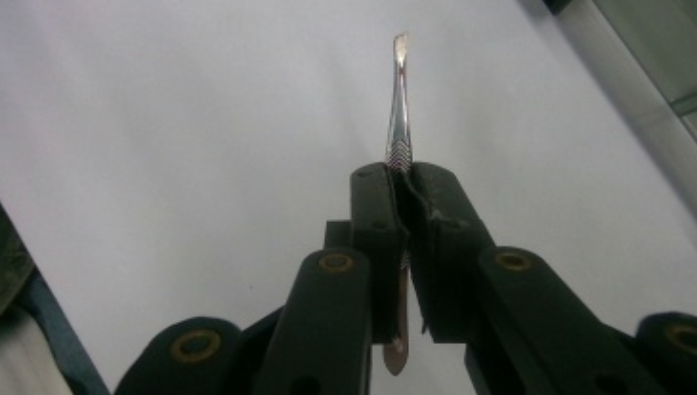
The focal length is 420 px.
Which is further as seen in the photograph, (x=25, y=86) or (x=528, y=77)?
(x=25, y=86)

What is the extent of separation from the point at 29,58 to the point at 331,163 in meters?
0.120

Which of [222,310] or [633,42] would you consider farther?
[222,310]

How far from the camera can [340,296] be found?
6.6 centimetres

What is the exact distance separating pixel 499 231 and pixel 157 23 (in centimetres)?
14.0

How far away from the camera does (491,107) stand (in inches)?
5.33

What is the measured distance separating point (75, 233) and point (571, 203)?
17.5 cm

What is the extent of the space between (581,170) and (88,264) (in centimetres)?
17.5

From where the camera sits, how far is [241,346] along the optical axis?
62 mm

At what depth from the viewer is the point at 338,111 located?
14.3 centimetres

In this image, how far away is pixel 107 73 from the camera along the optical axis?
155 millimetres

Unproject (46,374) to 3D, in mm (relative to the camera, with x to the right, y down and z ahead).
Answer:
(-114, 68, 160)

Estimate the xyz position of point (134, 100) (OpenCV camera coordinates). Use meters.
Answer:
(-0.077, -0.035, 0.154)

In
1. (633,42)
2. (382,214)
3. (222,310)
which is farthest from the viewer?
(222,310)

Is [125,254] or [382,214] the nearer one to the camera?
[382,214]

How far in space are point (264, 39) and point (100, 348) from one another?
126mm

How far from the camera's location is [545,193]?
13.3 cm

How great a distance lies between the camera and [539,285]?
0.066 m

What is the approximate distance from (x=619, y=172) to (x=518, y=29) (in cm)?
5.7

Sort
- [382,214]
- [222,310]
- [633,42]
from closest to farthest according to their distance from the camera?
1. [382,214]
2. [633,42]
3. [222,310]

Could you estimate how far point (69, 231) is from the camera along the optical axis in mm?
156

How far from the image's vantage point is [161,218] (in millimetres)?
151

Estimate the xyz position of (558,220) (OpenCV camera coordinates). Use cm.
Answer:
(6.9, 0.7, 13.2)
